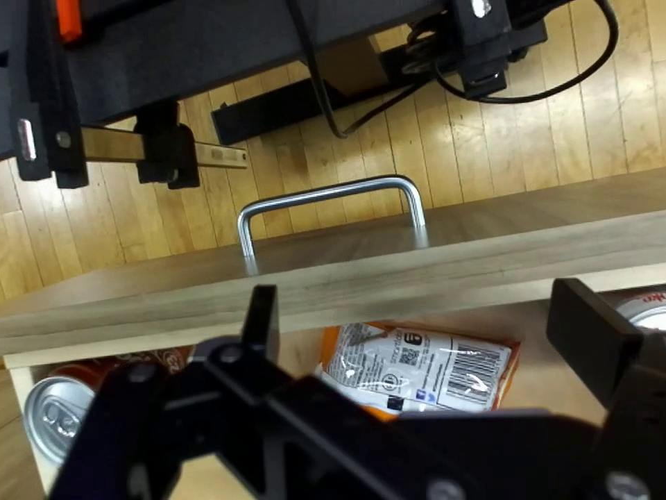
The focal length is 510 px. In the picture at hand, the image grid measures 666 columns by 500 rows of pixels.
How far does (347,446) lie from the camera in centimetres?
7.8

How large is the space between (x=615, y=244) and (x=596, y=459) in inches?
5.59

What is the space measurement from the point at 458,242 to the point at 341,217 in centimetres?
82.7

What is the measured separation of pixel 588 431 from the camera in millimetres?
92

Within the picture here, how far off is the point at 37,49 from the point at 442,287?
7.86 inches

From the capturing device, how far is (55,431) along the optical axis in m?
0.264

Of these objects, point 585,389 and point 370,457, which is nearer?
point 370,457

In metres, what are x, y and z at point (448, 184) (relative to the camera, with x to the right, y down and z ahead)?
(0.222, -0.127, 0.982)

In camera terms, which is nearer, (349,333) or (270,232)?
(349,333)

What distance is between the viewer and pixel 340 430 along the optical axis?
0.268ft

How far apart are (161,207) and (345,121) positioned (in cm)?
44.6

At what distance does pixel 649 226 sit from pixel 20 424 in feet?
2.921

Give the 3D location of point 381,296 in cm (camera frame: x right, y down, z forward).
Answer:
(2.1, 2.0, 21.7)

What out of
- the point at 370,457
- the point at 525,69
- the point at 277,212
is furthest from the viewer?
the point at 277,212

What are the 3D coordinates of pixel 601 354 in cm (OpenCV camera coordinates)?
(6.9, 2.7, 13.3)

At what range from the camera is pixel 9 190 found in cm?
117.9

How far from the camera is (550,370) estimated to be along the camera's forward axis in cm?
31.3

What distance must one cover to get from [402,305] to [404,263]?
0.020m

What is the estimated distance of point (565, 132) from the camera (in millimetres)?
932

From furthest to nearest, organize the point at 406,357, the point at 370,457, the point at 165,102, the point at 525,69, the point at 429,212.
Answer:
the point at 525,69, the point at 429,212, the point at 406,357, the point at 165,102, the point at 370,457

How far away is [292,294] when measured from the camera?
223 mm

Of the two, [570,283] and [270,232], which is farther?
[270,232]

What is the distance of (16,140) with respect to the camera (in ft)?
0.693
